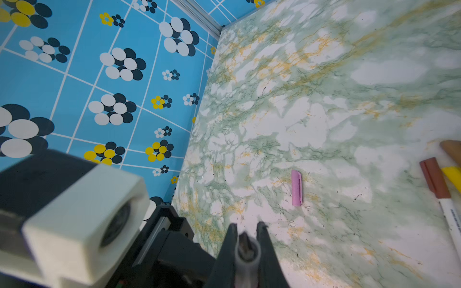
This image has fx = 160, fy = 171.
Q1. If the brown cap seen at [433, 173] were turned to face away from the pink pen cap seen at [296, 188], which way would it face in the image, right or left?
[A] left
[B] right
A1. [B]

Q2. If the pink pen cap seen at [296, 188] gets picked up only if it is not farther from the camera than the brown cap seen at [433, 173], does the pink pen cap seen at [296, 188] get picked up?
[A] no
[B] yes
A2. [A]

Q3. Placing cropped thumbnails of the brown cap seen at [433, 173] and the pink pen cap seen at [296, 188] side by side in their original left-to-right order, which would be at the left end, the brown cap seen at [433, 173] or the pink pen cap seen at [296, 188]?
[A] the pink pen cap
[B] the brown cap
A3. [A]

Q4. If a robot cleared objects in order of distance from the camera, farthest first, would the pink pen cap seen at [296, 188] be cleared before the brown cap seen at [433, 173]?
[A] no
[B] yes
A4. [B]

